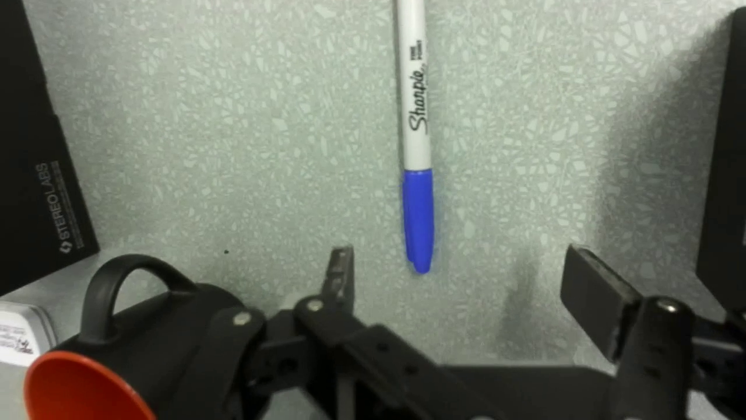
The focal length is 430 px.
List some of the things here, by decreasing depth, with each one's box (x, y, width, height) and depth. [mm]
1. black stereolabs box: [0, 0, 99, 295], 254 mm
2. black mug: [24, 254, 219, 166], 188 mm

